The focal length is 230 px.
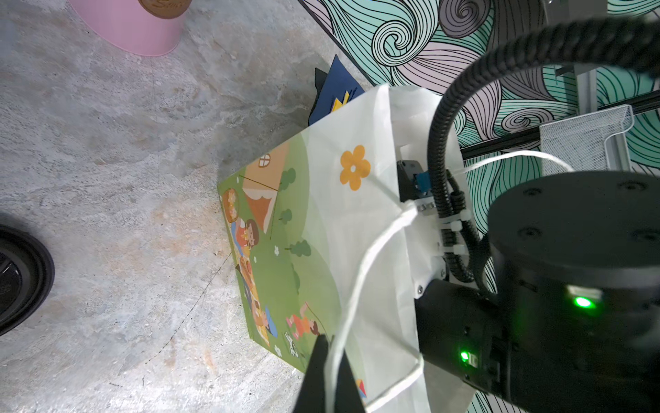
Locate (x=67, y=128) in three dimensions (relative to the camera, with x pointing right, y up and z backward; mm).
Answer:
(-257, 79, -231)

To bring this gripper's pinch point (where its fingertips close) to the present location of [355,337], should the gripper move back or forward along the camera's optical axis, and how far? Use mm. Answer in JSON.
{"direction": "forward", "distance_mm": 60}

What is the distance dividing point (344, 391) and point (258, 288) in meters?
0.223

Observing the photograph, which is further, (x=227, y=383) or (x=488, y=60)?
(x=227, y=383)

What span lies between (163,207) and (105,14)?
0.187 m

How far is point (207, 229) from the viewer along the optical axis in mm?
305

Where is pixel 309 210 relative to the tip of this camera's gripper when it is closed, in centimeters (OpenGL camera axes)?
(-1.1, 5.2, -8.6)

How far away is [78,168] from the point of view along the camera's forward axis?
233 mm

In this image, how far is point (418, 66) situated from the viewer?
60.6 cm

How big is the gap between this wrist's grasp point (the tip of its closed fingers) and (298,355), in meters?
0.154

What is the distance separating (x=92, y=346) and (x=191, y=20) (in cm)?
38.8

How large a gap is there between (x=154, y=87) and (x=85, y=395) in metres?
0.313

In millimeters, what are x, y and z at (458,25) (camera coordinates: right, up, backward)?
(293, 383, -508)

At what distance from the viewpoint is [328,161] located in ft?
0.523

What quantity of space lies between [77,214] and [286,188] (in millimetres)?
214

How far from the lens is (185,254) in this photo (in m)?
0.286

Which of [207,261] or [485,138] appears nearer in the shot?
[207,261]

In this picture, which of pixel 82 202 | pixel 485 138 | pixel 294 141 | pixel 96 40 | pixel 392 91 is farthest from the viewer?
pixel 485 138

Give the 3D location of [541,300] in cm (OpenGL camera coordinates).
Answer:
(7.9, -3.0, -8.4)

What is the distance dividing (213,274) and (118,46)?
10.66 inches

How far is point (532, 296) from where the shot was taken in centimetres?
8.7

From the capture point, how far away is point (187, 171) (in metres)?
0.298

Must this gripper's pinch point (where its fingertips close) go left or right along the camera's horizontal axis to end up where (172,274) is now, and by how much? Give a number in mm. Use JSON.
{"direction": "left", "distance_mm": 180}

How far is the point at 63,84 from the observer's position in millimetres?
232

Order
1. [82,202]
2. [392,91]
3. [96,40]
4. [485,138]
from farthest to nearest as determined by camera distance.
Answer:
1. [485,138]
2. [96,40]
3. [82,202]
4. [392,91]

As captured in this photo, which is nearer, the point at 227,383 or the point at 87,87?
the point at 87,87

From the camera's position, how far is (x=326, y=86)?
0.386 meters
